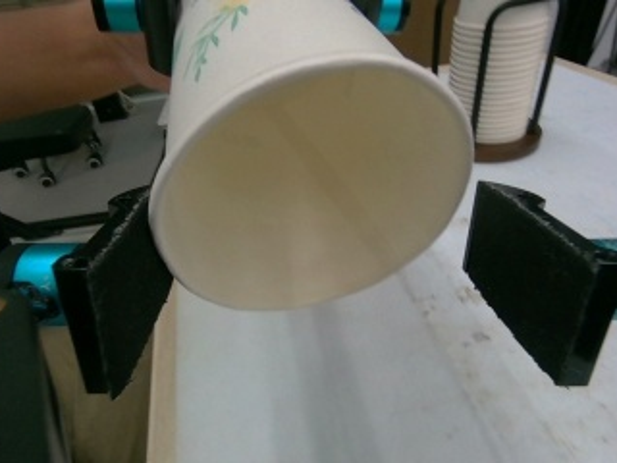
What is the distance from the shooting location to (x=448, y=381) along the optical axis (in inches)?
8.22

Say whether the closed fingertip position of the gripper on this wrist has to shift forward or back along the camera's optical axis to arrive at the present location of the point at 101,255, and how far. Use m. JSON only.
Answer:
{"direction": "back", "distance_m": 0.042}

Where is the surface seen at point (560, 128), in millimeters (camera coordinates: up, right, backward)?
(101, 246, -421)

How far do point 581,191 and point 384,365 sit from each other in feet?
0.743

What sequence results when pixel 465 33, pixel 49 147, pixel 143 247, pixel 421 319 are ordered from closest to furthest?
1. pixel 143 247
2. pixel 421 319
3. pixel 465 33
4. pixel 49 147

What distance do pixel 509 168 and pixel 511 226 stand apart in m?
0.305

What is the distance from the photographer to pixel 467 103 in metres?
0.367

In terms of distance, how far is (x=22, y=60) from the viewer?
0.295 m

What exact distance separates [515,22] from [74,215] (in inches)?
68.77

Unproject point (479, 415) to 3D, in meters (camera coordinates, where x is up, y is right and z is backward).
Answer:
(-0.084, 0.077, -0.194)

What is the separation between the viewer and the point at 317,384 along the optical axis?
0.692 feet

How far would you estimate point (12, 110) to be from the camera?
1.051 ft

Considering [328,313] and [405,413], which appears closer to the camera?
[405,413]

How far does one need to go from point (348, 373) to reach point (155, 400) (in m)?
0.100

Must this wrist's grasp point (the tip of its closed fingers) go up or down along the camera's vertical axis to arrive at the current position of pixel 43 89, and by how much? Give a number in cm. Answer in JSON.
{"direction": "up", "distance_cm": 11.5}

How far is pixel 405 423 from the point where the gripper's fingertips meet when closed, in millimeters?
121

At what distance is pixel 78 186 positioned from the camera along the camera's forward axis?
185.8 cm

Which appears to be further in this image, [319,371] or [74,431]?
[74,431]

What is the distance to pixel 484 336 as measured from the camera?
0.228 meters

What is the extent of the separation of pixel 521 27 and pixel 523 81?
4.4 cm

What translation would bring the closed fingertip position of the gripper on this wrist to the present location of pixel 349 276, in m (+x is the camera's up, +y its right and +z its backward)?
(-0.006, 0.009, -0.007)

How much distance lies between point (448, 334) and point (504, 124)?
224 mm

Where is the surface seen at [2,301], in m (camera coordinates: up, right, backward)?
(-0.011, -0.049, -0.065)

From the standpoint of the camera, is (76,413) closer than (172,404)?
No

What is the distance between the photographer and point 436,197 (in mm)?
100

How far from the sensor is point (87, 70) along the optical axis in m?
0.299

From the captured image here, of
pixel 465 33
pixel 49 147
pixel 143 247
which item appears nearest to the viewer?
pixel 143 247
